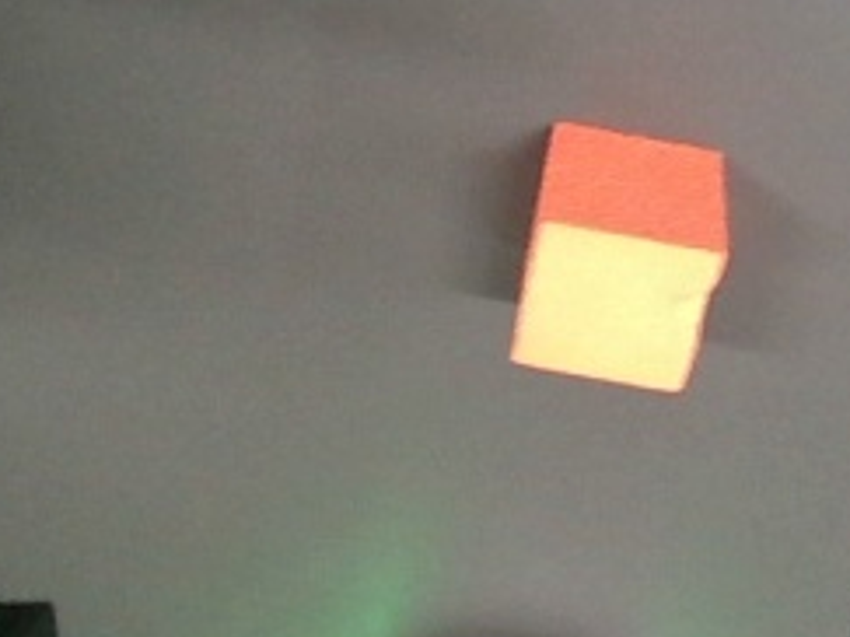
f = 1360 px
The span of the orange block along its longest direction is 3 inches.
